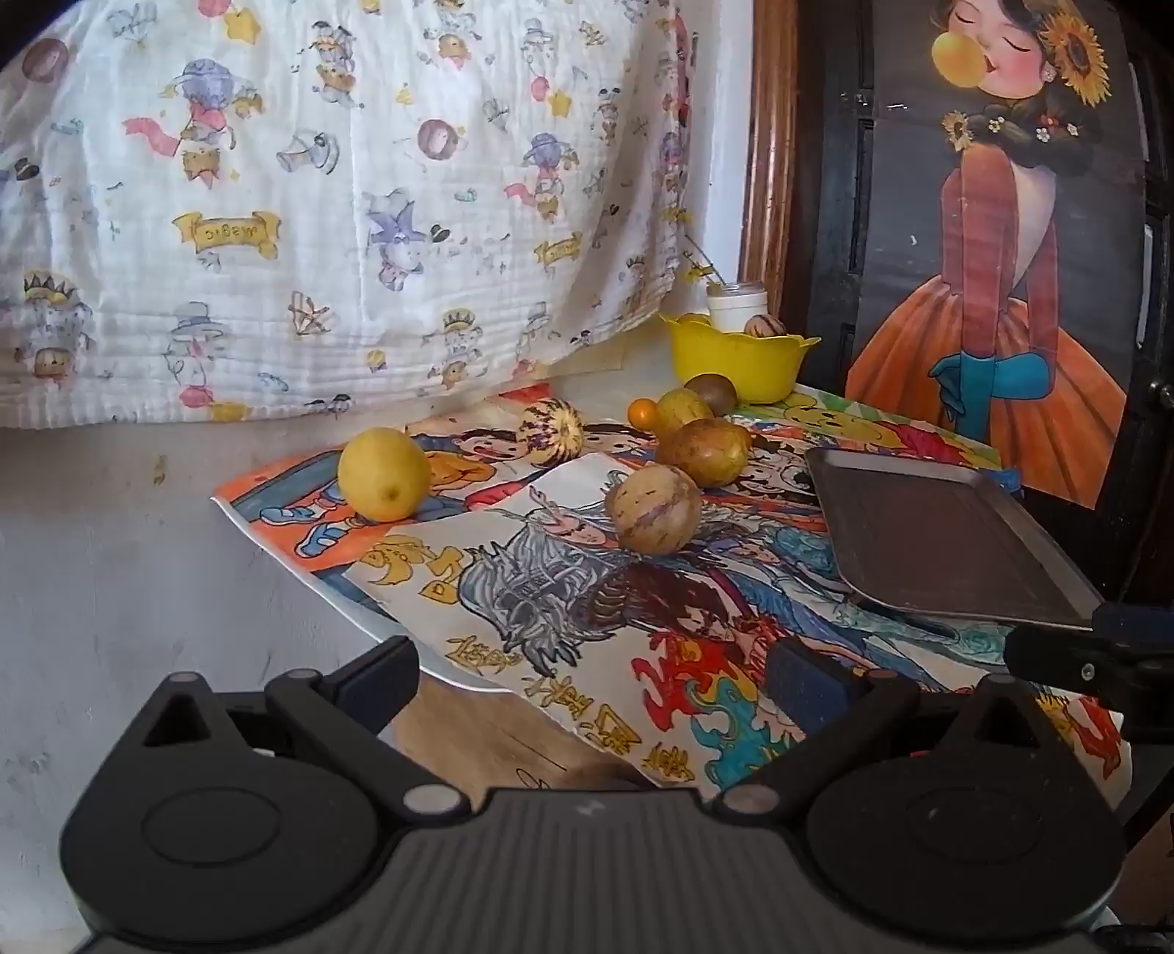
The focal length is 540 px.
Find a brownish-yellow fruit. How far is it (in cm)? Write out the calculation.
Position in the image: (709, 451)
Edge pixels: (675, 429), (742, 470)
Size in pixels = sqrt((742 - 675)^2 + (470 - 429)^2) = 79 px
Physical size: about 5.7 cm
Distance from the camera = focal length * physical size / size in pixels = 540 * 5.7 / 79 = 39.0 cm
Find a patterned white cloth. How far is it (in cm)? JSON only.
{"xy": [331, 205], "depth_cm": 28.6}
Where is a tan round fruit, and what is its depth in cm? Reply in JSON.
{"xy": [655, 510], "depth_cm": 27.7}
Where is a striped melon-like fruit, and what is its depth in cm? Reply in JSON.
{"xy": [549, 433], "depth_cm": 39.1}
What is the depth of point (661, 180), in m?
0.605
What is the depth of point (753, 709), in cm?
18.8
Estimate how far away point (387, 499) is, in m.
0.286
